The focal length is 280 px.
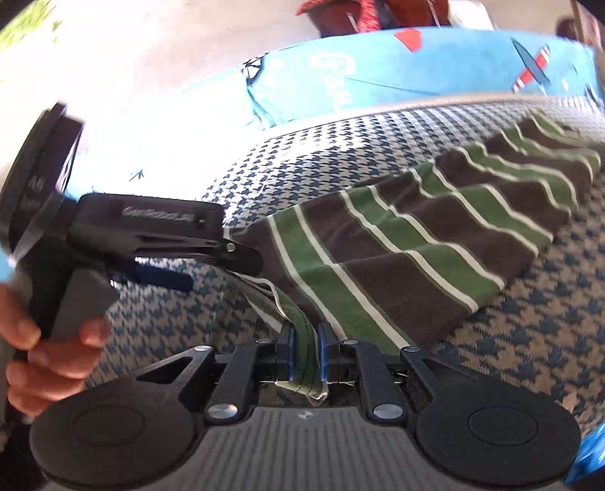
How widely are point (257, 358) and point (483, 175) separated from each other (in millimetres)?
270

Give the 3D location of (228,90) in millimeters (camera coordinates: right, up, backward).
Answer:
(-157, 356, -489)

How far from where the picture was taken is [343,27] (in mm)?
1079

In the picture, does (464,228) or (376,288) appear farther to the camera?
(464,228)

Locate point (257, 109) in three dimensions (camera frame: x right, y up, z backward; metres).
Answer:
(-0.093, 0.304, -0.499)

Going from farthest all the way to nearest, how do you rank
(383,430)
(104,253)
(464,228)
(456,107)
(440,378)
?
(456,107), (464,228), (104,253), (440,378), (383,430)

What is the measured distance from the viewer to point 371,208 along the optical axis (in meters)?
0.245

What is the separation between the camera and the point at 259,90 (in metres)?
0.481

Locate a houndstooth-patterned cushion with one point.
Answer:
[548, 321]

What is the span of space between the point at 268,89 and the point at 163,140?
26.6 cm

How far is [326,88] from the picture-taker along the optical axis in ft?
1.543

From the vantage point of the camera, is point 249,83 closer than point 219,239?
No

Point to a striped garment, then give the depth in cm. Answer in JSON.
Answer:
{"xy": [408, 260], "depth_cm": 16.6}

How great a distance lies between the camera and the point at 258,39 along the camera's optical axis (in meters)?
1.085

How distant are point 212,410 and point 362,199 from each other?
0.754ft

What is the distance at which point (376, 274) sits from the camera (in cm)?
16.8

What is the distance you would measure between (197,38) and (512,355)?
1.425 m

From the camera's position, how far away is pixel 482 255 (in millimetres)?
158

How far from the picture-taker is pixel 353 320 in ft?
0.503
